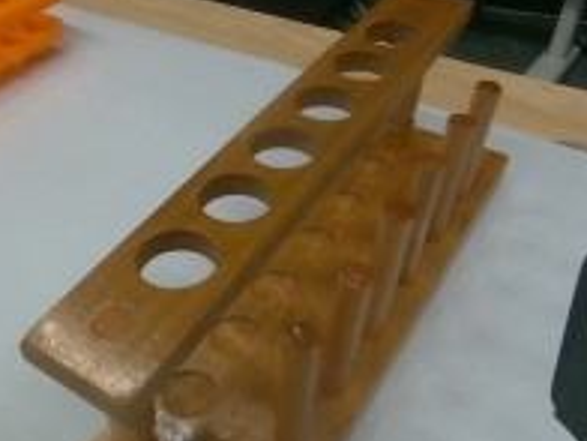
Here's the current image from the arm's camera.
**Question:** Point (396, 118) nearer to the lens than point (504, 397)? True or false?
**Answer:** False.

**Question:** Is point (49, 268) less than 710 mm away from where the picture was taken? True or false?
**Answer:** True.

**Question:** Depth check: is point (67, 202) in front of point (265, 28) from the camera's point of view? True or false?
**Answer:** True.

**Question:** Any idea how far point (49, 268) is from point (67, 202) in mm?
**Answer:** 47 mm.

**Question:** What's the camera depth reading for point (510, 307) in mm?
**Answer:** 284 mm.

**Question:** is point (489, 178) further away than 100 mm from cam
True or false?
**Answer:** True.

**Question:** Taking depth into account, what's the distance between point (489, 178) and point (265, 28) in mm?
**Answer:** 254 mm.

